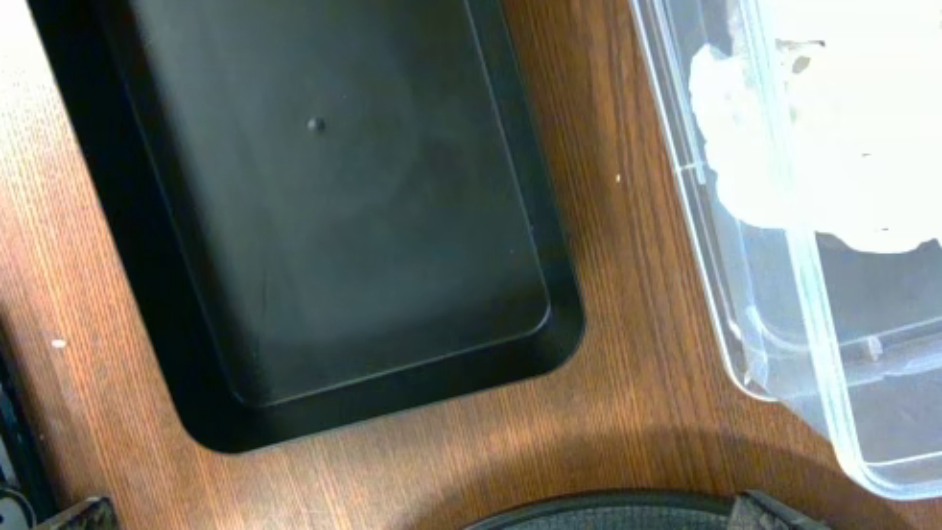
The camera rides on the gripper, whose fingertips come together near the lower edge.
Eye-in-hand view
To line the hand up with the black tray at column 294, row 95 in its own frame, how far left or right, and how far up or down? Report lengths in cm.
6.4 to the left, 3.3 up
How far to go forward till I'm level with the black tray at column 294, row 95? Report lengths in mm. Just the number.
239
